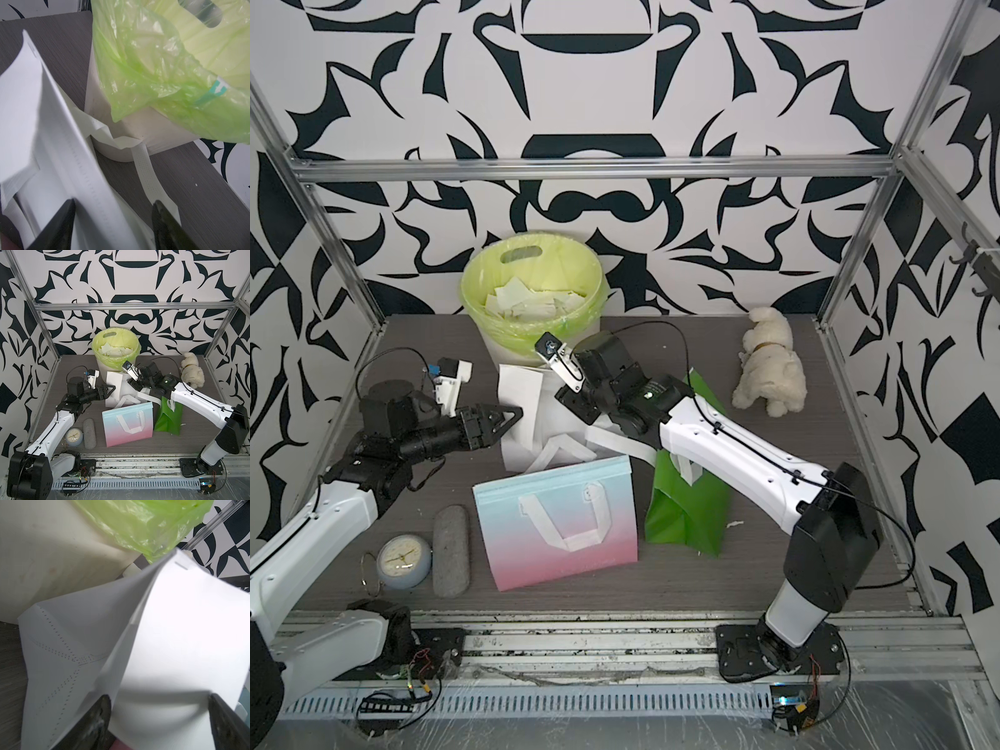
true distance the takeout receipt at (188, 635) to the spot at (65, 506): 100 millimeters
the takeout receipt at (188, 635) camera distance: 75 millimeters
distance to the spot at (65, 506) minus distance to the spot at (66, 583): -75 millimeters
